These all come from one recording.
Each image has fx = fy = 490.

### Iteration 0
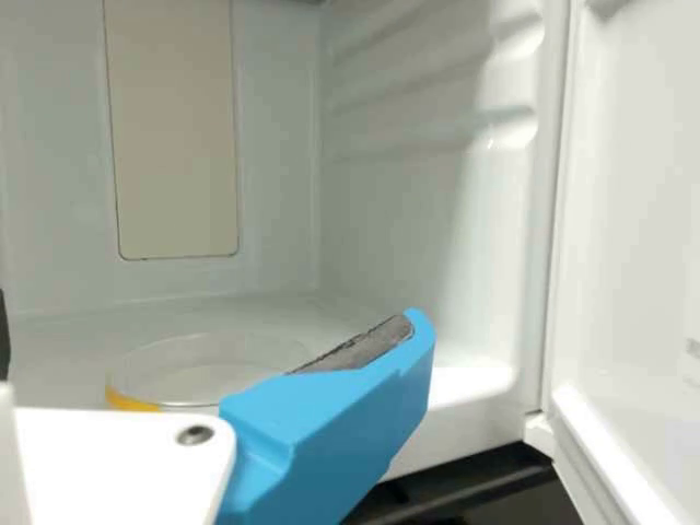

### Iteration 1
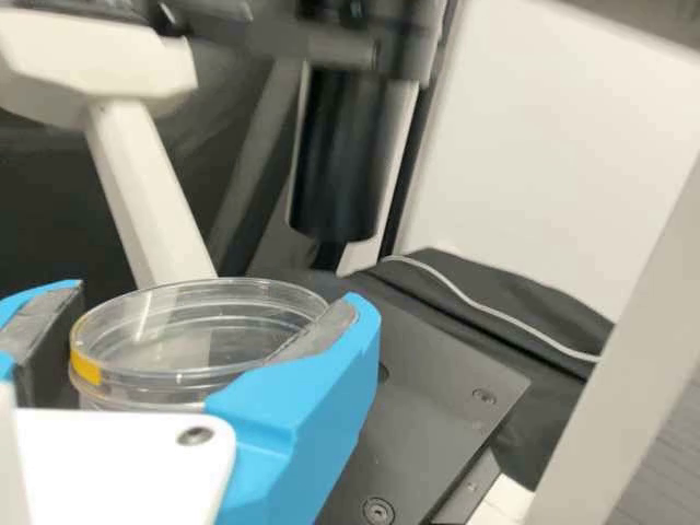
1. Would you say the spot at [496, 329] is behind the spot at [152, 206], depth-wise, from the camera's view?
yes
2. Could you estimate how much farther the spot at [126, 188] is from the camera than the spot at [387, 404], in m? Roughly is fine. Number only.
0.05
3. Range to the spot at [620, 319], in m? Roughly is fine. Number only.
0.15
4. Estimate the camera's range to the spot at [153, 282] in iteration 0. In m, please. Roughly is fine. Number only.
0.41
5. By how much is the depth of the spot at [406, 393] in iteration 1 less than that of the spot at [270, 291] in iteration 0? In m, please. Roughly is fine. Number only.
0.19
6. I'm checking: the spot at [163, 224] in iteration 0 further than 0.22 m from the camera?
yes
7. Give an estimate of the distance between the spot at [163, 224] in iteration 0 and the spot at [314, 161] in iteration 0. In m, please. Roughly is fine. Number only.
0.14
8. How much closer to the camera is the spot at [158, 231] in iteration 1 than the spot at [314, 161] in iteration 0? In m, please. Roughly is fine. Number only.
0.15
